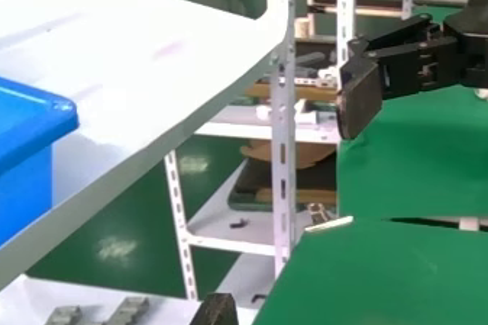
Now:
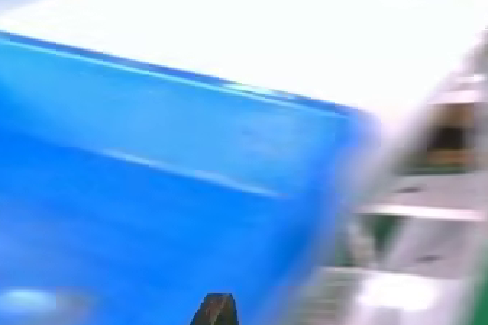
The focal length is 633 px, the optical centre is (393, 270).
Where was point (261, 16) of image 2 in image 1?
[40, 18]
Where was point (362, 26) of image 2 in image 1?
[147, 40]
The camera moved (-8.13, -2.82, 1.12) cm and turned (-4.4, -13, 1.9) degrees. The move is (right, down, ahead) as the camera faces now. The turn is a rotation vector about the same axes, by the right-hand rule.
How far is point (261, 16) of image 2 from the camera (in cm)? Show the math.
Match in image 1: (40, 18)
Lens distortion: too large to triangulate
Estimated depth ≈ 70.3 cm
